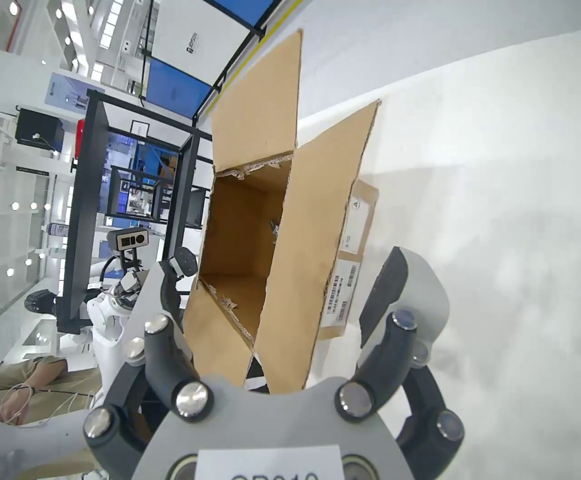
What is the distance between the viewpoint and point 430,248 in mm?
257

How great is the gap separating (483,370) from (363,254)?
0.602 ft

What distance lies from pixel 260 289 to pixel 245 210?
0.599 ft

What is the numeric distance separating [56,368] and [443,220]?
46.61 inches

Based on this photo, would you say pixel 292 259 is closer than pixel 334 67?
Yes

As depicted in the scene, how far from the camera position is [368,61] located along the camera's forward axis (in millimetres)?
1046

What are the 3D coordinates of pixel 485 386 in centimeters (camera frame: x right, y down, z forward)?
(19.0, 13.8, 19.9)

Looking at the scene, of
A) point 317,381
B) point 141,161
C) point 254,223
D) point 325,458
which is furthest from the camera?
point 141,161

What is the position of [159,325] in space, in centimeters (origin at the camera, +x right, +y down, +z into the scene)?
(-4.5, 3.0, 7.7)

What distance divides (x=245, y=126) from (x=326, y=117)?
0.201 m

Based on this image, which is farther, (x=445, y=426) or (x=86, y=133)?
(x=86, y=133)

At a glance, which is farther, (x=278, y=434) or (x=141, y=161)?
(x=141, y=161)

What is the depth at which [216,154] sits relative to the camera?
444 millimetres

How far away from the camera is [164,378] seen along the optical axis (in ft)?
0.204

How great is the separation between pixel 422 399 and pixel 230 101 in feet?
1.423

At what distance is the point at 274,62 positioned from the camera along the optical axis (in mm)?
241

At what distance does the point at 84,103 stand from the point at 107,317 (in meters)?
3.388

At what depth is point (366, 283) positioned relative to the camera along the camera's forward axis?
32.2 centimetres

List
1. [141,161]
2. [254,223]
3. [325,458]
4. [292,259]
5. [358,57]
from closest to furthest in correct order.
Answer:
1. [325,458]
2. [292,259]
3. [254,223]
4. [358,57]
5. [141,161]

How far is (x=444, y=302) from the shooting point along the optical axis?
7.6 cm

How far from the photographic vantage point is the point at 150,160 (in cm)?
278.6

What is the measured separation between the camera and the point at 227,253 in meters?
0.508

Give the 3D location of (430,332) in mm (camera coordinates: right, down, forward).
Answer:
(49, 32, 75)
